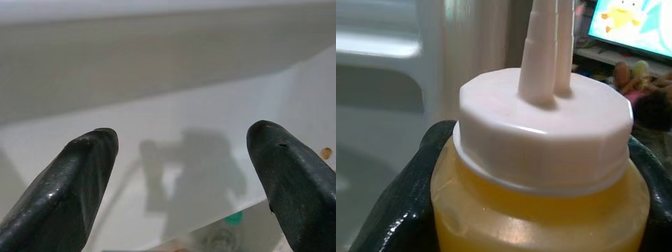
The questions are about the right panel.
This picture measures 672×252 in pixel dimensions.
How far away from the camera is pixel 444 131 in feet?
0.250

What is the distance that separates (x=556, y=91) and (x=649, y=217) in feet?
0.116

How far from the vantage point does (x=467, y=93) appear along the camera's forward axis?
61mm

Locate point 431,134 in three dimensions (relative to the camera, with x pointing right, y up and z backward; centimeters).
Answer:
(-2.0, -0.2, -7.5)

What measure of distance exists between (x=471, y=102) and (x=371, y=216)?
0.032 meters

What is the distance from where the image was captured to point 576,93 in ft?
0.211

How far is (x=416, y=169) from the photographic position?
2.52 inches

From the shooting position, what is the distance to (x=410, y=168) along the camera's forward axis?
65 mm

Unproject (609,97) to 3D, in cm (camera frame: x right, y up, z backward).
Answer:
(2.6, 0.7, -6.5)

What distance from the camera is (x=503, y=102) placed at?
59 millimetres

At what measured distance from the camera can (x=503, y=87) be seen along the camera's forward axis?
0.064 meters

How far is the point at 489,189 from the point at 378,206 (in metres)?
0.025

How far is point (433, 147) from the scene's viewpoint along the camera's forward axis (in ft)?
0.230

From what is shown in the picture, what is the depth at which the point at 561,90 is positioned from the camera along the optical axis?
6.5 centimetres

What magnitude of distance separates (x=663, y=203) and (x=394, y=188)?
0.197 ft

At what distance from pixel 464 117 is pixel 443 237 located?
2.6cm

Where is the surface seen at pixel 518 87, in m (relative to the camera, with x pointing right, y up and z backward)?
(0.003, 0.009, -0.062)
